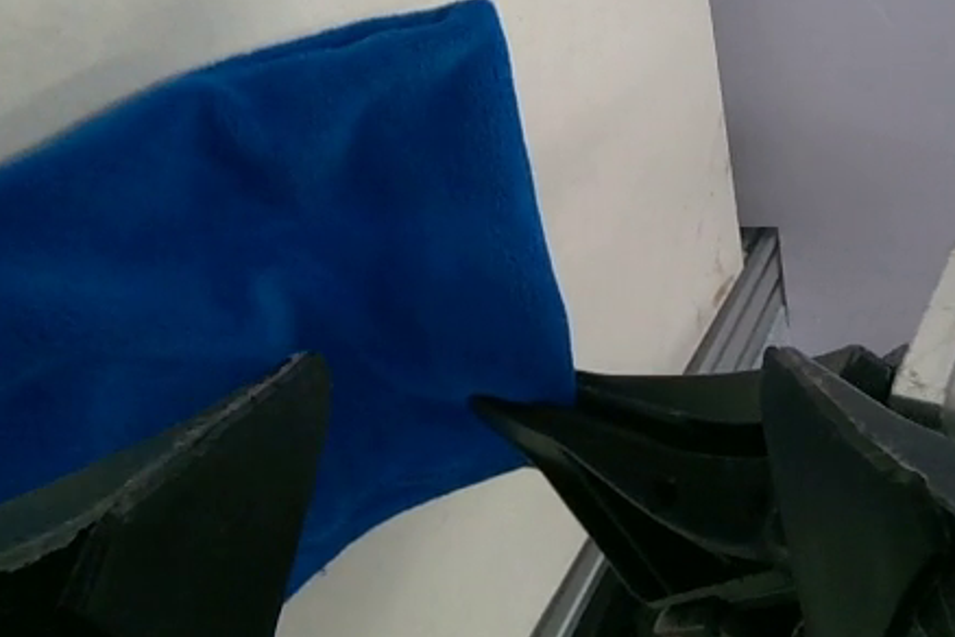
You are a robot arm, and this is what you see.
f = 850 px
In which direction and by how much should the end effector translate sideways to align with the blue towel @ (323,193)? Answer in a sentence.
The left/right displacement of the blue towel @ (323,193) relative to the tool tip is 6.1 centimetres to the left.
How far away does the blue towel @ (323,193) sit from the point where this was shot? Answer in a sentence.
The range from the camera to the blue towel @ (323,193) is 21.9 centimetres.
